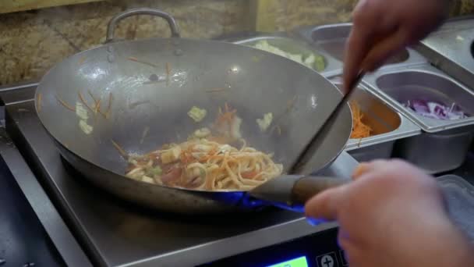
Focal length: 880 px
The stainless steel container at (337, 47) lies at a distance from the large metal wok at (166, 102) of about 39.5 cm.
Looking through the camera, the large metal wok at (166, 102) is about 104.4 cm away.
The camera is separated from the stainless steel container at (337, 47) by 134.4 cm.
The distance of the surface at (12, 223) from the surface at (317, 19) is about 64.7 cm.
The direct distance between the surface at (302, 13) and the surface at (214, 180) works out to 48.6 cm.
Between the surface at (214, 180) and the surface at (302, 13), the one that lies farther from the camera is the surface at (302, 13).
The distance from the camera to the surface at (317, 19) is 136.4 cm.
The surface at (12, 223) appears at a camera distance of 89.6 cm.
